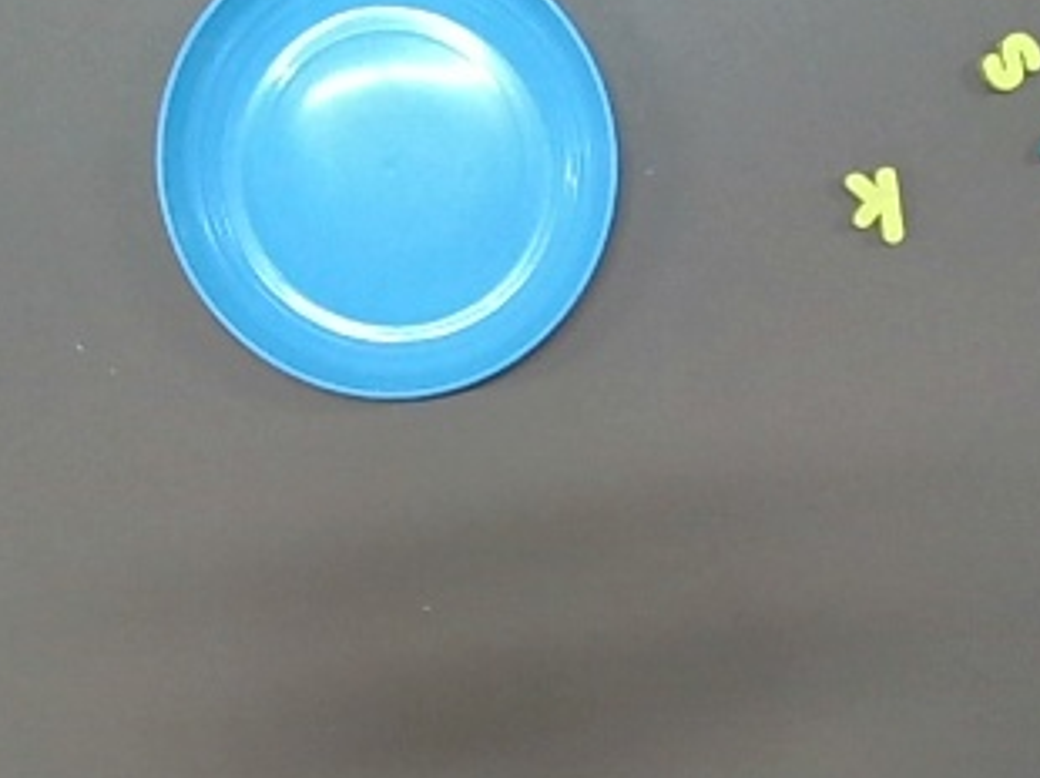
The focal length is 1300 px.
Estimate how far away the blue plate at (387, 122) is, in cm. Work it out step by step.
Real span ≈ 19.6 cm
Edges: (159, 160), (615, 160)
Span in pixels = 615 − 159 = 456 px
Depth = focal length × real span / span in pixels = 1300 × 19.6 / 456 = 55.9 cm
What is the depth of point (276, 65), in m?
0.560
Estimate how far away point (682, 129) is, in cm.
57.1
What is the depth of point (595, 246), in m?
0.563
